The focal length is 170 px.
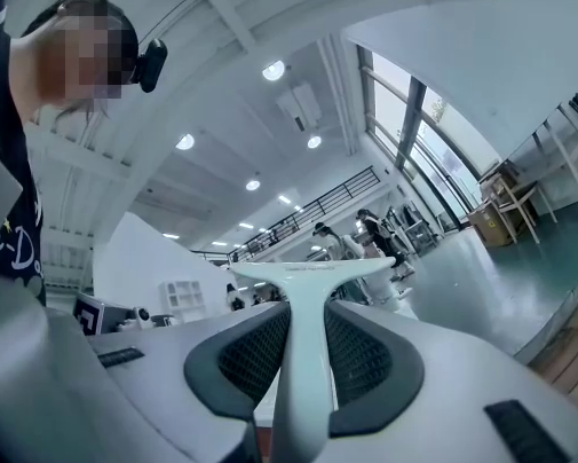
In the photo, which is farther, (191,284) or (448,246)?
(191,284)

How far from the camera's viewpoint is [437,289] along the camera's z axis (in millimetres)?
1441

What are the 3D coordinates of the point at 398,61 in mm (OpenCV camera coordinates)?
(1601, -2540, 1524)

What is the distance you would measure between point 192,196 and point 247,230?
2914 millimetres

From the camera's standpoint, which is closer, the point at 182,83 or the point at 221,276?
the point at 182,83

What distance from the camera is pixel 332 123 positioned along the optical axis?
5129 millimetres

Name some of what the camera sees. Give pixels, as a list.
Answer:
- squeegee (305, 285)

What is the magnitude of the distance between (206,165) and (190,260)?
319.2 centimetres

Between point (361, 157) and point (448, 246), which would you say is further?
point (361, 157)

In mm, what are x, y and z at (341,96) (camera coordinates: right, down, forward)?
(1394, -3718, 3763)

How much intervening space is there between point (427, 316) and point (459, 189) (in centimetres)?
298.4

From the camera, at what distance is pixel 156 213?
639.4 centimetres

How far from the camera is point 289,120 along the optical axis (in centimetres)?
478.7

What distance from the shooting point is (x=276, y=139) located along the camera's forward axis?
5.343 m

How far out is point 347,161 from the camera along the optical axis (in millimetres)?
6365

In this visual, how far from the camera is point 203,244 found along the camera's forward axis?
8994 millimetres

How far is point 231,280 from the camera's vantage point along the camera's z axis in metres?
5.637

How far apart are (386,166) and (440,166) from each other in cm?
221.6
